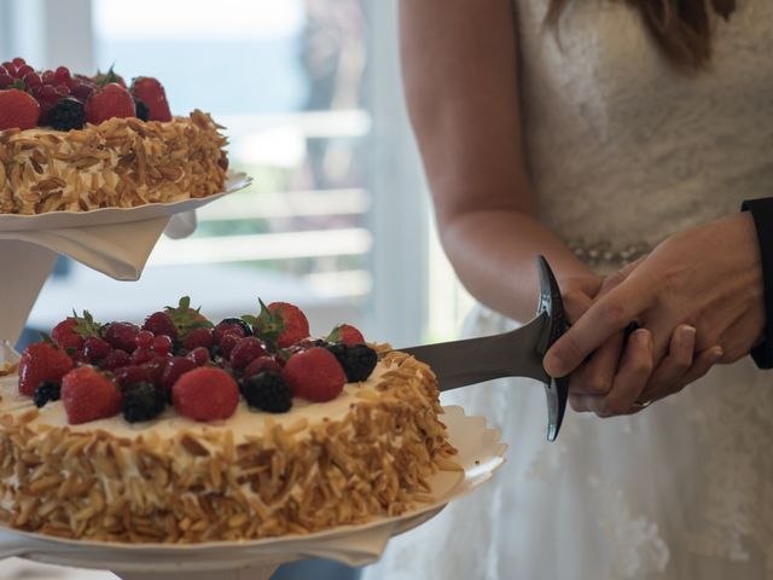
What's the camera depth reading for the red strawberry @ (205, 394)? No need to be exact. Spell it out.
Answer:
eighty-seven centimetres
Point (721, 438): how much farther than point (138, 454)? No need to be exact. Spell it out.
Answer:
forty-one centimetres
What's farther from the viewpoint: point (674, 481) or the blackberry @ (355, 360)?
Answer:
point (674, 481)
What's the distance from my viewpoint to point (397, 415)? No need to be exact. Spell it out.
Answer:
ninety-one centimetres
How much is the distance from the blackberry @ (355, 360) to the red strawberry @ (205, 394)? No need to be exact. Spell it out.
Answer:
nine centimetres
